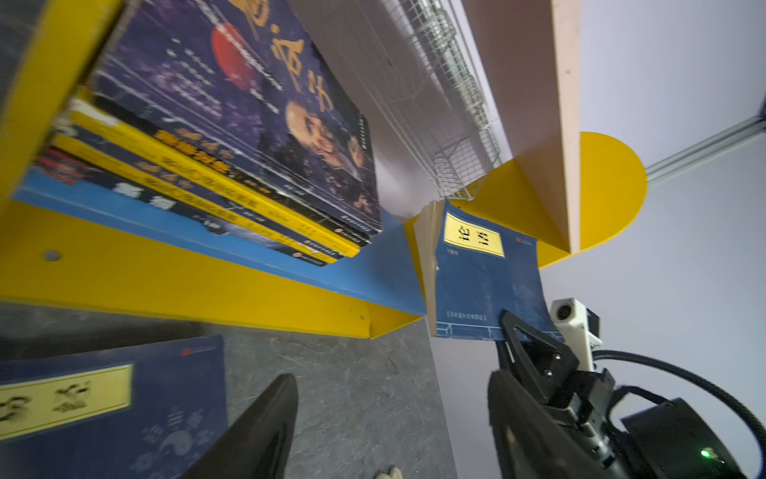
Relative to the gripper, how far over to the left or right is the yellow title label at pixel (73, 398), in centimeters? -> My estimate is 22.9 cm to the left.
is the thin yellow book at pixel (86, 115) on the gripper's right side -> no
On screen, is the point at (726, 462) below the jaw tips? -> Yes.
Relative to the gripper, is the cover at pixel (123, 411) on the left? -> yes
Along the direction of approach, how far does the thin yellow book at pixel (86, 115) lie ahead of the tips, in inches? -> It's 3.1 in.
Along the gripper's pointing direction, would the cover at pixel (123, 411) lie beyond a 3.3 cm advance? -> yes
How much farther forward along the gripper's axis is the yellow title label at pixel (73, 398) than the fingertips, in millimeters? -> Around 68 mm to go.
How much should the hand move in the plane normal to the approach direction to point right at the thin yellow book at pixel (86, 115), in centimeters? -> Move the gripper 14.2 cm to the left and 7.8 cm up.
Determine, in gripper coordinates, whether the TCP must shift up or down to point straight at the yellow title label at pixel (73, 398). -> The gripper should go down.
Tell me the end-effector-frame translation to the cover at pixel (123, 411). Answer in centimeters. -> In gripper coordinates, the offset from the fingertips to the cover at pixel (123, 411) is 21.1 cm to the left, 12.7 cm down and 7.5 cm forward.
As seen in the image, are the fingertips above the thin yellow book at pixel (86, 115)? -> No.
